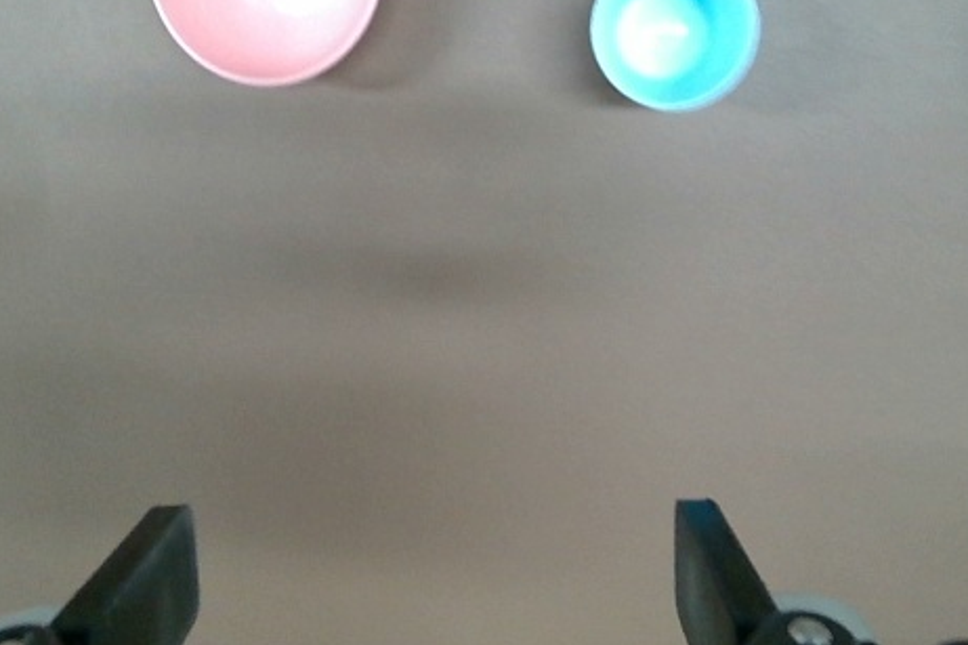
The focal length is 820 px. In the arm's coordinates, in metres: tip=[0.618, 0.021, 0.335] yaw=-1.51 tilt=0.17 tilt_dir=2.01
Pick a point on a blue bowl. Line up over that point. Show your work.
Blue bowl: at (677, 22)
Going straight down, the gripper lands at: (557, 214)
Error right in the picture ≈ 0.068 m
Error up in the picture ≈ 0.112 m
Picture right, in the arm's axes = (cos(yaw), sin(yaw)) = (cos(-1.51), sin(-1.51)) = (0.061, -0.998)
Picture up, in the arm's axes = (-sin(yaw), cos(yaw)) = (0.998, 0.061)
Move = error right × picture right + error up × picture up = 0.068 × (0.061, -0.998) + 0.112 × (0.998, 0.061) = (0.116, -0.061) m
Goal = tip + move = (0.618, 0.021) + (0.116, -0.061) = (0.734, -0.040) m
Length of the move = √(0.116² + (-0.061)²) = 0.131 m
Lined up before moving (within 0.02 m)? 0.131 ≥ 0.02, so no
